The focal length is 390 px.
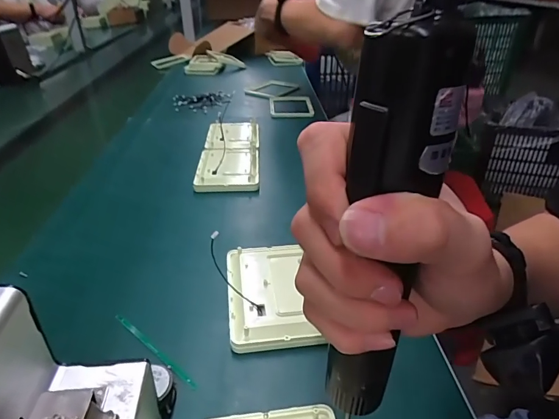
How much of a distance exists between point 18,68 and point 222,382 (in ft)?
3.88

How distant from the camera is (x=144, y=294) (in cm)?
41.4

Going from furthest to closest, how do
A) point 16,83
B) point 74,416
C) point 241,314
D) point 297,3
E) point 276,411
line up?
point 16,83, point 297,3, point 241,314, point 276,411, point 74,416

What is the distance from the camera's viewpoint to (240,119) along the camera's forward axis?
88.2cm

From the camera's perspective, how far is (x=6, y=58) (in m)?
1.09

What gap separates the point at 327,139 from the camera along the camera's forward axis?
0.16 meters

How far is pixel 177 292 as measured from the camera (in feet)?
1.37

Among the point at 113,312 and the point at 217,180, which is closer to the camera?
the point at 113,312

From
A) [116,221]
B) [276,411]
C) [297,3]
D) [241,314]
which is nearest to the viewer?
[276,411]

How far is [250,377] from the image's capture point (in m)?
0.33

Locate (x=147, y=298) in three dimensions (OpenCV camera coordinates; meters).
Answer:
(-0.138, 0.093, 0.408)

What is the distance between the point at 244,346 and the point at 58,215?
0.34 m

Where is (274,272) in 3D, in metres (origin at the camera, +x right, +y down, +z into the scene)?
(-0.006, 0.065, 0.406)

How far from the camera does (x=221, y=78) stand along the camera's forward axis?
3.981 ft

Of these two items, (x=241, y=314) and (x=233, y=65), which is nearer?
(x=241, y=314)

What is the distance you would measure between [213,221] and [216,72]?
2.708ft

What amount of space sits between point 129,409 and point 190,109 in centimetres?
79.2

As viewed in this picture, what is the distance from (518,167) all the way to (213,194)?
1629 mm

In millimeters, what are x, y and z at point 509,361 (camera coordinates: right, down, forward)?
(129, 85, 220)

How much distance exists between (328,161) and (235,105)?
0.82 meters

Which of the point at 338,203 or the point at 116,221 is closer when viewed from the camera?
the point at 338,203

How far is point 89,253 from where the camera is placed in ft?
1.54

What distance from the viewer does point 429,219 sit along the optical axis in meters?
0.14
